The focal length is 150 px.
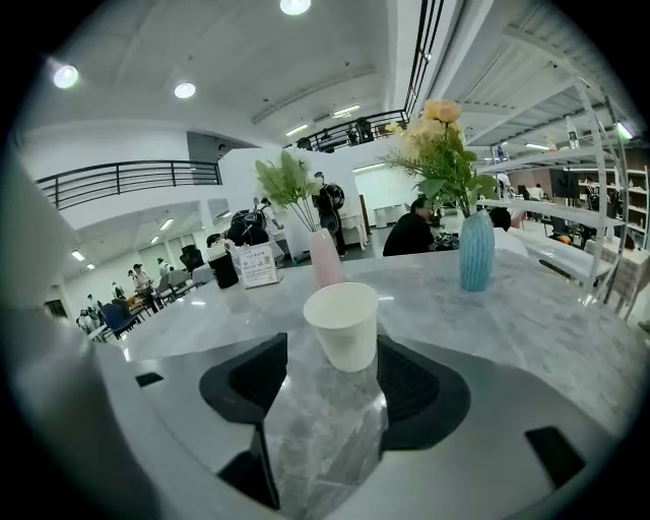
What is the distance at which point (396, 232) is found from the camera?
158.6cm

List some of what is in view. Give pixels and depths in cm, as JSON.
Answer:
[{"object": "cup", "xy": [343, 323], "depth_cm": 11.4}]

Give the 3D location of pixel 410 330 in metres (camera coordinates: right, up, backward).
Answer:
(0.101, -0.085, -0.168)

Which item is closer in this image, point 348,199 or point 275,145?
point 348,199

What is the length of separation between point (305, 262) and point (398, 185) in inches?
154.54

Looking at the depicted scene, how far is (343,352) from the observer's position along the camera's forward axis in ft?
0.415

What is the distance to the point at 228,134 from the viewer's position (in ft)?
12.454

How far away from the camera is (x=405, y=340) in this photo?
0.515 feet

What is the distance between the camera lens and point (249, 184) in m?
3.587

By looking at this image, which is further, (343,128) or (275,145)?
(275,145)

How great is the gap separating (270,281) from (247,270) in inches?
3.45

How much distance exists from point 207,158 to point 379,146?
17.193 feet

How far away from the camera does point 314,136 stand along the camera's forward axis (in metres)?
4.210

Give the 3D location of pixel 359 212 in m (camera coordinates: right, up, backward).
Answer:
(0.662, 1.104, -3.289)

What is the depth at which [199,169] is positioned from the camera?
3.257 m

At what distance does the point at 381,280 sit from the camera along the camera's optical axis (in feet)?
1.007

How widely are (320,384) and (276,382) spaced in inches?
3.19
